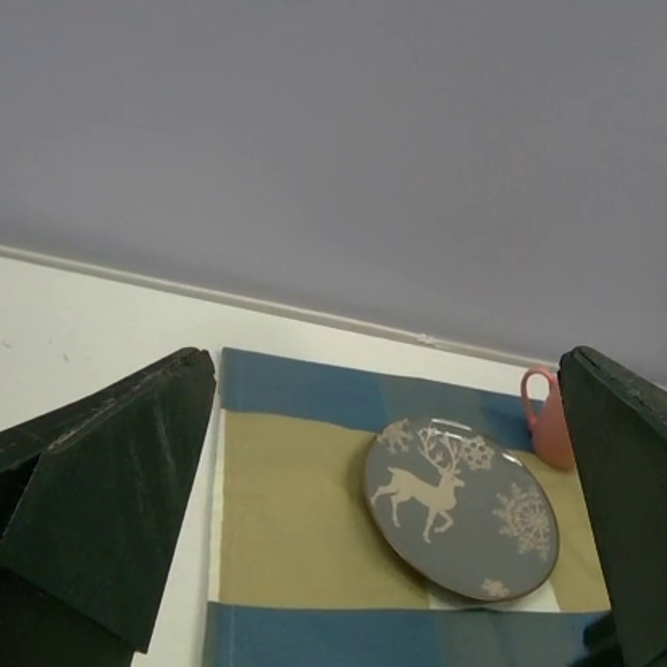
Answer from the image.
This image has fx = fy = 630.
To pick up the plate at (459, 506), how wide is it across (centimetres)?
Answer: 20.8
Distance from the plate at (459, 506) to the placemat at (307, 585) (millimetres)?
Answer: 184
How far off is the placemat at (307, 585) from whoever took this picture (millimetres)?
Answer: 502
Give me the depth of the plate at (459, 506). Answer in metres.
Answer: 0.630
